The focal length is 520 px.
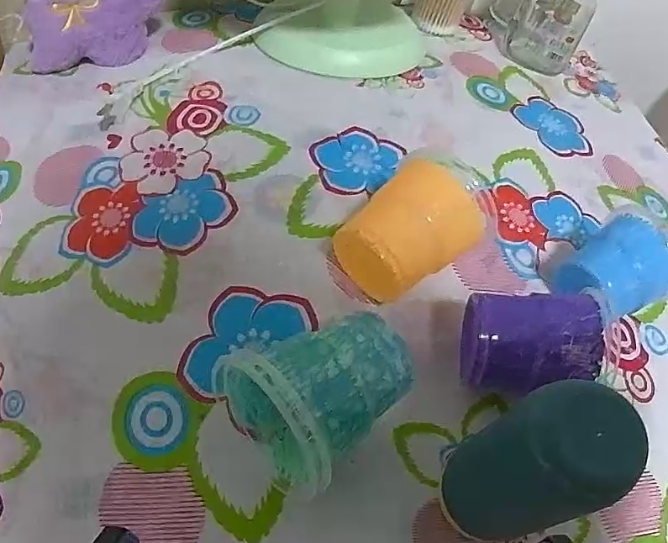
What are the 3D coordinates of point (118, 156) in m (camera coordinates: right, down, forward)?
(-0.165, -0.096, 0.372)

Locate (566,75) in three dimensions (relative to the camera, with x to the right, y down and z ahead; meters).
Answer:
(0.274, -0.251, 0.551)

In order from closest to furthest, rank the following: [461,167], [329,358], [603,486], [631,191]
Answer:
[603,486] → [329,358] → [461,167] → [631,191]

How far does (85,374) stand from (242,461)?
10.7cm

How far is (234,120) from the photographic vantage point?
0.407 metres

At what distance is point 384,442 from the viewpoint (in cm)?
27.1

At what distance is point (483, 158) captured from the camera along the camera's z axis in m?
0.422

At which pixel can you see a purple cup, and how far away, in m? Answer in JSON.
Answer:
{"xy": [533, 342], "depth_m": 0.262}

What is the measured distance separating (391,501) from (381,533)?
0.018 metres

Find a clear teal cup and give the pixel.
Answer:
(315, 388)

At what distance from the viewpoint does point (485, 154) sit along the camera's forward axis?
42.6 cm

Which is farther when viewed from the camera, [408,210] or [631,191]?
[631,191]

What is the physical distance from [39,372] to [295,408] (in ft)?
0.561

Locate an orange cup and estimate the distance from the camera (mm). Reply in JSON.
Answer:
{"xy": [407, 229], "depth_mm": 288}

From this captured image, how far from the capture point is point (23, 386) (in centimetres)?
26.0

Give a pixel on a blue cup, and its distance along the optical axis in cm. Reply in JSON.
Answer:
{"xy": [622, 262], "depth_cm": 30.3}

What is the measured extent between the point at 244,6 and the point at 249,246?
0.353 m

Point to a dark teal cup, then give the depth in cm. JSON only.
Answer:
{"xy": [546, 468], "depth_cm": 16.6}

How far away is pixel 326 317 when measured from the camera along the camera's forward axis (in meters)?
0.311

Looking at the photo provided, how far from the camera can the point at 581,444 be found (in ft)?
0.555

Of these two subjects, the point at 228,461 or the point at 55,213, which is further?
the point at 55,213

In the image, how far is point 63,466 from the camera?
0.782 feet
